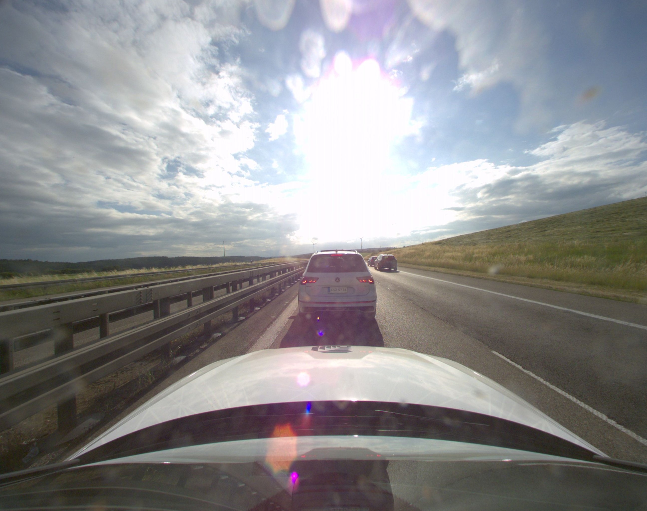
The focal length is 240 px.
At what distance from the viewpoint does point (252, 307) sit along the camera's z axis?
302 inches

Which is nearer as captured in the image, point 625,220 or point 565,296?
point 565,296

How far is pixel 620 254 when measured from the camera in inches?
718

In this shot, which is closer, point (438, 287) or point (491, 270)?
point (438, 287)

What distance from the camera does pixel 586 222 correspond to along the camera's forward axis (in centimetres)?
4174

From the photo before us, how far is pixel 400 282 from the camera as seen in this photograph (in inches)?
529

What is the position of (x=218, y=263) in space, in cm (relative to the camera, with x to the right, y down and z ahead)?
(-1614, 134, 3574)

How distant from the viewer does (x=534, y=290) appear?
10.1 m

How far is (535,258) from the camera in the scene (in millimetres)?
23956

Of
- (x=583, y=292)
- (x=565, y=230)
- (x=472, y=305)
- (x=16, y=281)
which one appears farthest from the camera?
(x=565, y=230)

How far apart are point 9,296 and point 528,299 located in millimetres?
23108

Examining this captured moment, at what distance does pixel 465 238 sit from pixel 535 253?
5117 centimetres

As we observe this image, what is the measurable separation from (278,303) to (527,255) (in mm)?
28499

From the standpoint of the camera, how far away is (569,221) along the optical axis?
4749 centimetres

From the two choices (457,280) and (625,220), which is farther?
(625,220)

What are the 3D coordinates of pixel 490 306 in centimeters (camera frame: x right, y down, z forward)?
(464, 148, 693)

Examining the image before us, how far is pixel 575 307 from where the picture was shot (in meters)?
6.81

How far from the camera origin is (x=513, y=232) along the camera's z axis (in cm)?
5494

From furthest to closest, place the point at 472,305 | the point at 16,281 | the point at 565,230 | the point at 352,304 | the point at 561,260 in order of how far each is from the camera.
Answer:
the point at 565,230 > the point at 561,260 > the point at 16,281 > the point at 472,305 > the point at 352,304

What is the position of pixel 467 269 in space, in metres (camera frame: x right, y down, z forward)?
(13.03, 1.39, 22.69)

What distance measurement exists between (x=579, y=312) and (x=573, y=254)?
2053cm

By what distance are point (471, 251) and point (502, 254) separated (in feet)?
21.2

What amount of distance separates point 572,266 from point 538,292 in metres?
10.0
